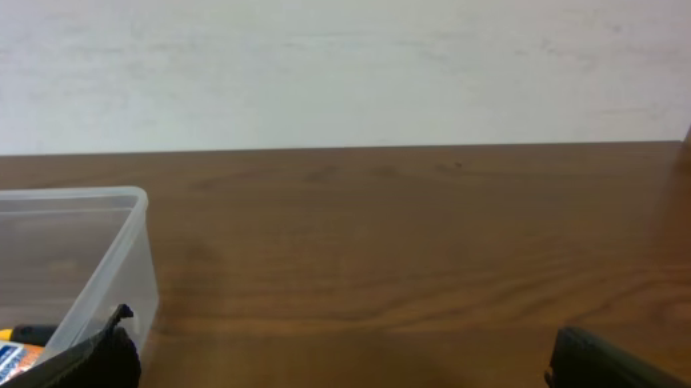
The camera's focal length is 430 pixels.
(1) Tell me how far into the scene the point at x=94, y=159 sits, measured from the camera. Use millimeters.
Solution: 587 millimeters
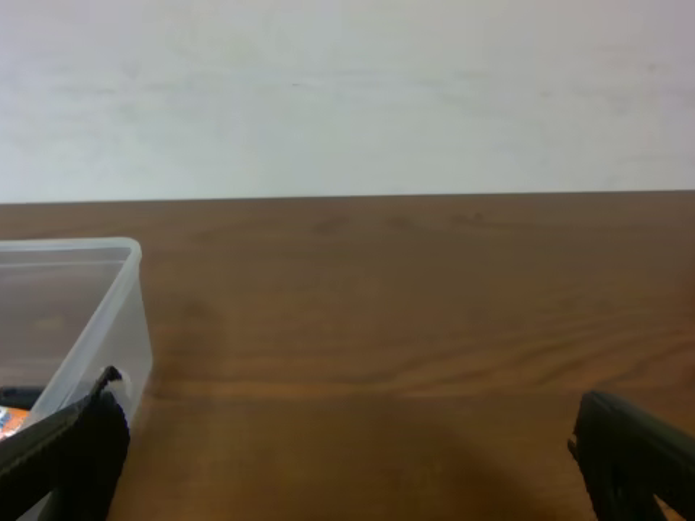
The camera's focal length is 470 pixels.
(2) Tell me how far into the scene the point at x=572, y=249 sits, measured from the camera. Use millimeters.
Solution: 501 millimeters
